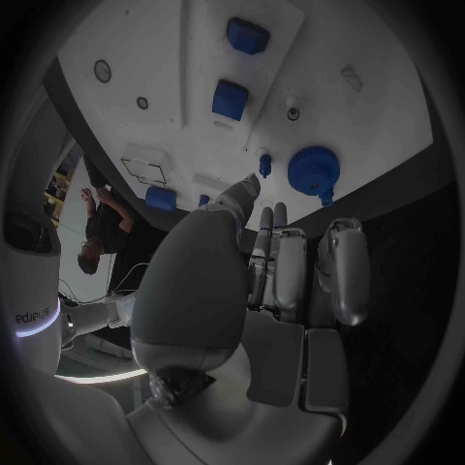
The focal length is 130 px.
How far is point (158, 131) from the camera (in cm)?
12.3
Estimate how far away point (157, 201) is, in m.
0.242
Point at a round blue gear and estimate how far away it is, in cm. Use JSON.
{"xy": [315, 170], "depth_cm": 11.5}
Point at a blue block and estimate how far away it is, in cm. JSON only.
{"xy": [230, 99], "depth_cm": 6.9}
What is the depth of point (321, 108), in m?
0.076
